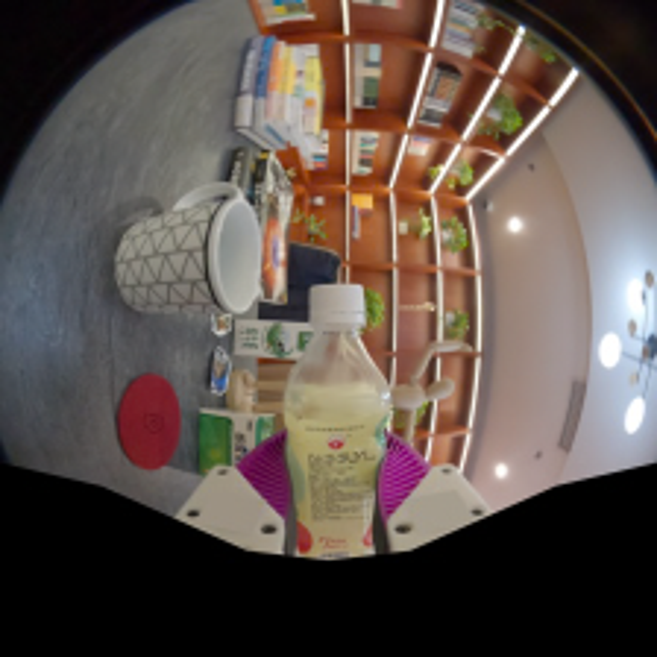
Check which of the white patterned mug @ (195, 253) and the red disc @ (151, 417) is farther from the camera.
Of the white patterned mug @ (195, 253) and the red disc @ (151, 417), the more distant from the viewpoint is the red disc.
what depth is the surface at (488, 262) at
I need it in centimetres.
The range from the camera to the surface at (488, 262) is 220.3 centimetres.
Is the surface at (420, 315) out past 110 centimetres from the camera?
yes
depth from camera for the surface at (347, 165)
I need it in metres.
The z-distance from the camera to the surface at (347, 165) is 2.015 metres.
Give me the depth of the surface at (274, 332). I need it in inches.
Relative to the camera, the surface at (274, 332) sits at a depth of 13.9 inches.
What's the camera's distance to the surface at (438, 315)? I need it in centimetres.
Seen from the camera, the surface at (438, 315) lies at a depth of 222.7 centimetres.
